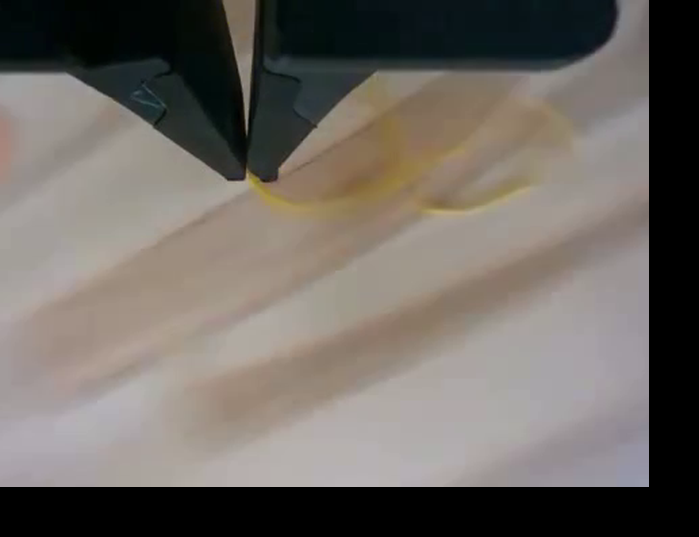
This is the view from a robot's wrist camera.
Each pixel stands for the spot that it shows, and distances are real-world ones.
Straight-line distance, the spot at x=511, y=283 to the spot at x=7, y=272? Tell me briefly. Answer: About 18.8 centimetres, straight-line.
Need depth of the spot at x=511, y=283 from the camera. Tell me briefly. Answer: 15.8 centimetres.
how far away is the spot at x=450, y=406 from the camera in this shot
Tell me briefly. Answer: Maybe 16.0 centimetres.
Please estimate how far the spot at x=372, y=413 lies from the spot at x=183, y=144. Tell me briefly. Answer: Approximately 12.1 centimetres.
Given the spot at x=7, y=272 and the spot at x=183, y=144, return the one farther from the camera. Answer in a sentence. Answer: That's the spot at x=7, y=272.
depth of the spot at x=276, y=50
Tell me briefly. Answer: About 3.5 centimetres.
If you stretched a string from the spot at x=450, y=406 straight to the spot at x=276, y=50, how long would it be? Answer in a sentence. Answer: That's roughly 15.3 centimetres.
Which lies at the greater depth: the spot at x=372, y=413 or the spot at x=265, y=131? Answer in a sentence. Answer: The spot at x=372, y=413 is further away.
